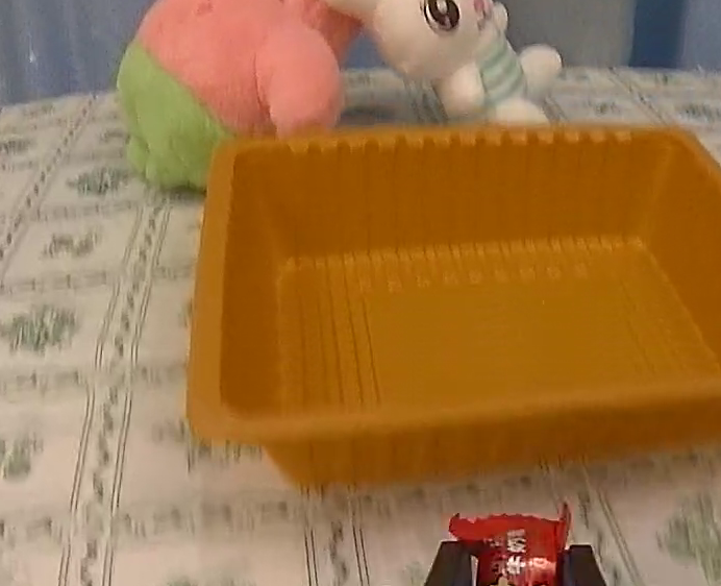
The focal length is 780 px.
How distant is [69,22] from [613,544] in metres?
0.850

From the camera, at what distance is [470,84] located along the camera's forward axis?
52.0cm

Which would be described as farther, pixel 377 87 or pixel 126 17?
pixel 126 17

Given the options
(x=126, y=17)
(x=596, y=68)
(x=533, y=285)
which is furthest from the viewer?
(x=126, y=17)

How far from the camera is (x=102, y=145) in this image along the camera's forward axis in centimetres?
59.4

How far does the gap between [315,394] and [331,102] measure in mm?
177

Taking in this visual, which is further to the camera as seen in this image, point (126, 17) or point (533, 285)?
point (126, 17)

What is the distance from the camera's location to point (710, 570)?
0.266 m

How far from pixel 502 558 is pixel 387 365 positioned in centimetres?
23.7

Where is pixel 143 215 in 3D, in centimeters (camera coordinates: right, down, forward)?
(-14.4, -5.2, 49.8)

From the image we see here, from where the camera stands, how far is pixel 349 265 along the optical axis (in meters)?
0.435

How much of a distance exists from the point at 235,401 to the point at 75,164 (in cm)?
36.5

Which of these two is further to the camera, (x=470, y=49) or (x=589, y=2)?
(x=589, y=2)

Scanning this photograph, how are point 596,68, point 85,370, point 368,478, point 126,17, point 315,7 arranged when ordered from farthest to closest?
point 126,17 → point 596,68 → point 315,7 → point 85,370 → point 368,478

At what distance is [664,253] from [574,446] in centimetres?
17.4

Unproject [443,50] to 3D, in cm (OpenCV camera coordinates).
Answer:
(5.0, -16.3, 50.3)

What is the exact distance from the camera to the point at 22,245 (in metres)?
0.476

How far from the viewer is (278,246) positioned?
0.430 m

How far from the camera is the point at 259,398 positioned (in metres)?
0.321

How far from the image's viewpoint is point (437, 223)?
0.436 meters

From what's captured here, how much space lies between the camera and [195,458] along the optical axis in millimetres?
329

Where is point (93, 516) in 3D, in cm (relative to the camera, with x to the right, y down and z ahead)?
(-11.5, 8.9, 30.3)

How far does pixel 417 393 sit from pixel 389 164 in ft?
0.440
